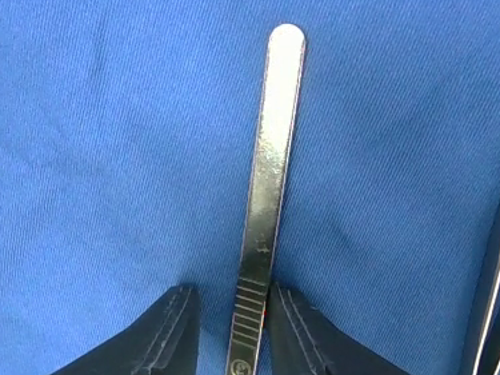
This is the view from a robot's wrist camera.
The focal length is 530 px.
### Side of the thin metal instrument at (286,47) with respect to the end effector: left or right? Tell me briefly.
Looks like right.

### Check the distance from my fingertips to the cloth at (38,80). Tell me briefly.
About 0.074 meters from the cloth at (38,80).

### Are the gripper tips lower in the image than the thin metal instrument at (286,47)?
Yes.

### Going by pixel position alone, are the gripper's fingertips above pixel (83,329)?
Yes.

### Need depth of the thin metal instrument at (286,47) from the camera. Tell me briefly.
Close to 0.119 meters.

